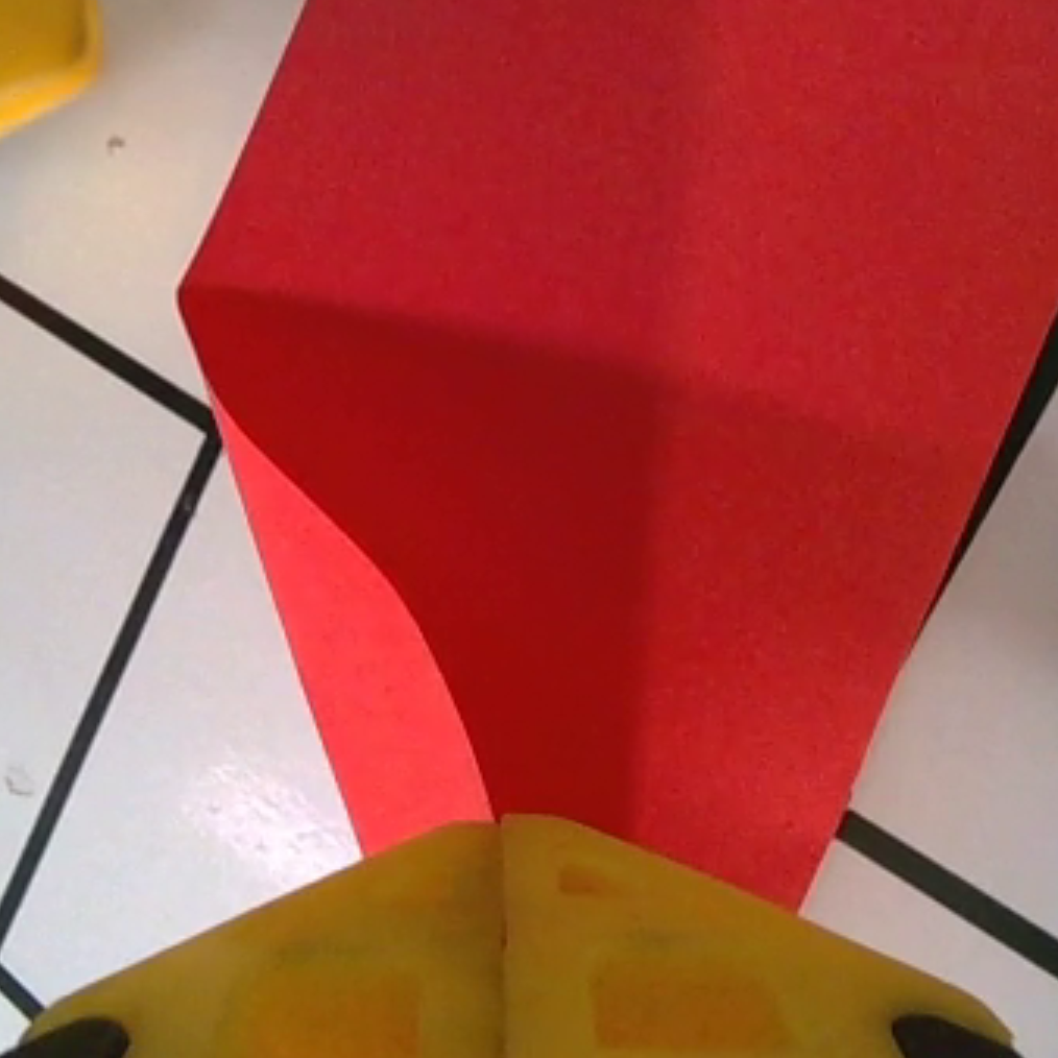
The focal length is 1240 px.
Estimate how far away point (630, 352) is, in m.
0.155
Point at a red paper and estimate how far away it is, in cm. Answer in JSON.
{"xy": [621, 292], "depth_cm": 15.6}
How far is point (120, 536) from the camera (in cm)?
19.7
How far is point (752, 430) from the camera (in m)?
0.148
